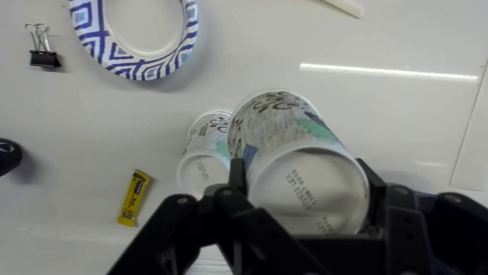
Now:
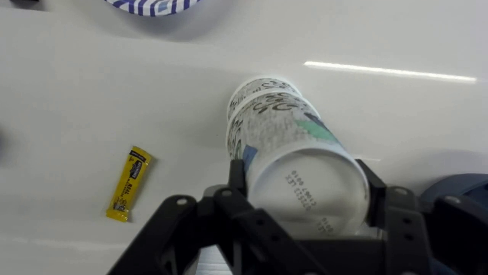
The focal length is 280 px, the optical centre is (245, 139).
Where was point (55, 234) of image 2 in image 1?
[78, 236]
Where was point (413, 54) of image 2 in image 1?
[348, 98]
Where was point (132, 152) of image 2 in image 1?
[135, 174]
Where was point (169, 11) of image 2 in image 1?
[156, 78]
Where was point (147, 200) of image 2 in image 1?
[148, 210]
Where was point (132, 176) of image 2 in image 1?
[135, 192]
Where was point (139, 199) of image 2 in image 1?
[142, 209]
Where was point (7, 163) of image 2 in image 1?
[41, 183]
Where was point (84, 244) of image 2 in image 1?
[101, 244]
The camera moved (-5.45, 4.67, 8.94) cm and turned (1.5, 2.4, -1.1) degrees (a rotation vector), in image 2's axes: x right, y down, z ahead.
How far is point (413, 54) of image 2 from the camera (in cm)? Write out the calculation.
Same point in image 1: (348, 98)
Lens distortion: small
Without the rotation = (348, 98) rotated by (-1.5, -2.4, 1.1) degrees = (335, 108)
Shift in x = 335 - 413 = -78 px
Pixels from centre = 335 - 245 = 90 px
Depth = (focal length * move right - pixels from centre * move ahead) / shift = (280 * (-5.45) - 90 * 8.94) / (-78) = (-1526 - 804.6) / (-78) = -2330.6 / (-78) = 29.9 cm
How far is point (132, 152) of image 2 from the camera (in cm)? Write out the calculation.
Same point in image 1: (135, 174)
Lens distortion: small
Without the rotation = (135, 174) rotated by (-1.5, -2.4, 1.1) degrees = (120, 180)
Shift in y = 180 - 152 = 28 px
Pixels from centre = 180 - 139 = 41 px
Depth = (focal length * move down - pixels from centre * move ahead) / shift = (280 * 4.67 - 41 * 8.94) / 28 = (1307.6 - 366.54) / 28 = 941.06 / 28 = 33.6 cm
